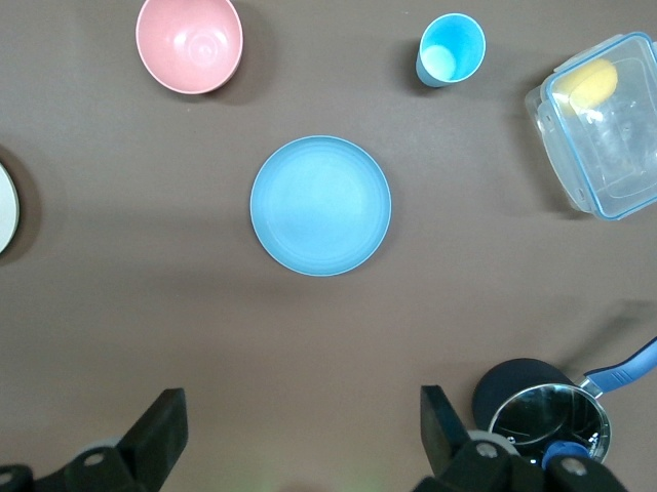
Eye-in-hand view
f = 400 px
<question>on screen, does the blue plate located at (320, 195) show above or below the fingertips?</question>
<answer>Above</answer>
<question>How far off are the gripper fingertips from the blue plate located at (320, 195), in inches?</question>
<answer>Approximately 17.3 in</answer>
